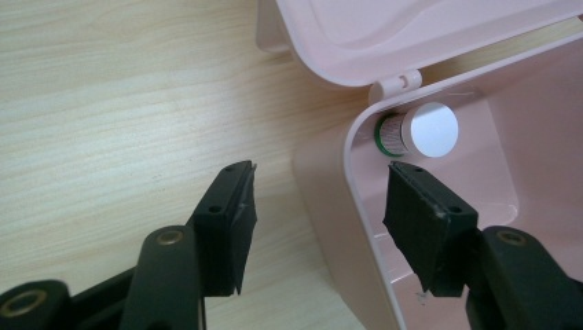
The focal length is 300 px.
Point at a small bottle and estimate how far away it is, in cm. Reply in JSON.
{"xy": [418, 132], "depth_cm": 21.0}
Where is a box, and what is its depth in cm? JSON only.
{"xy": [363, 43], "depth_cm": 15.4}
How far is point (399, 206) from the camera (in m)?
0.094
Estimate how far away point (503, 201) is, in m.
0.294
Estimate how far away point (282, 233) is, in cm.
24.7
